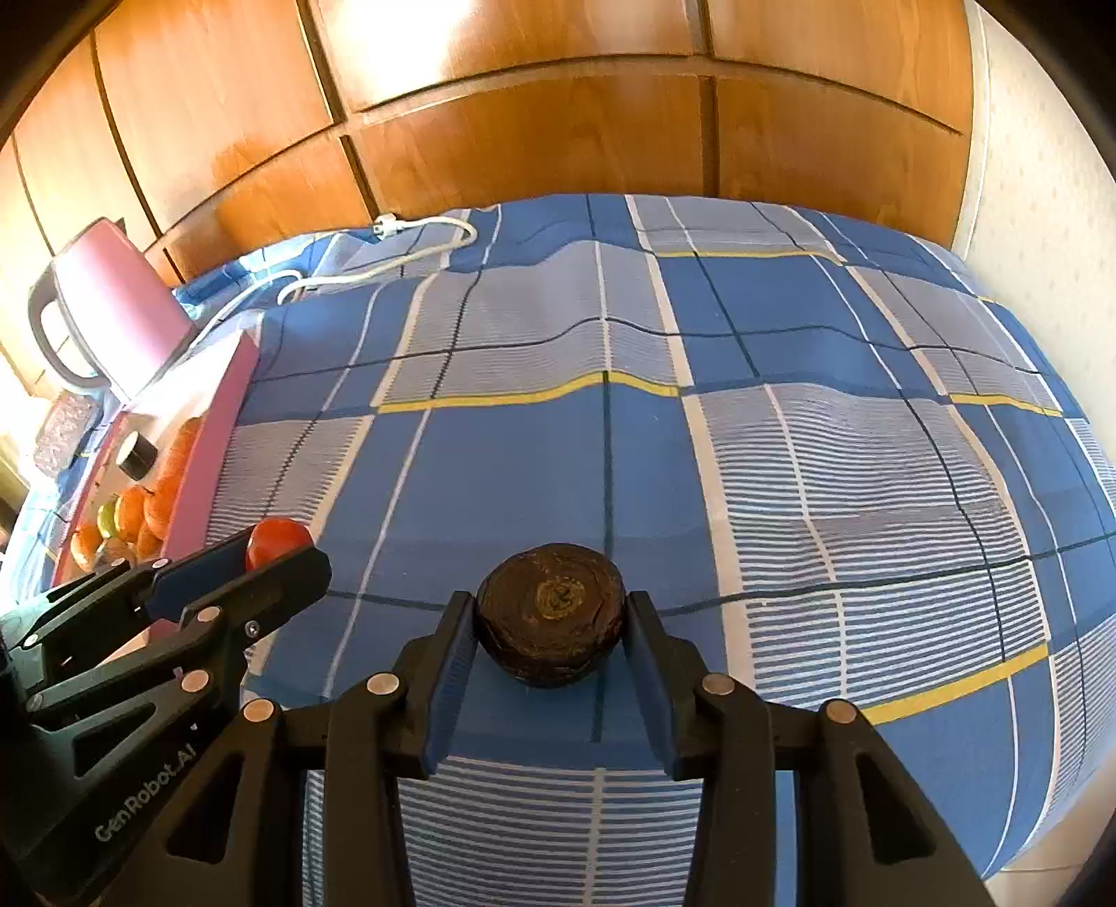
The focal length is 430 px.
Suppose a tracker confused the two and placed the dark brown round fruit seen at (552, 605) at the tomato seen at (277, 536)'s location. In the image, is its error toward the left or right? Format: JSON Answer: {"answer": "left"}
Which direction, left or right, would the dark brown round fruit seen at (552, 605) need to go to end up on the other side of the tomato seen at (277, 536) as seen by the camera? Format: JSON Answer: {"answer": "left"}
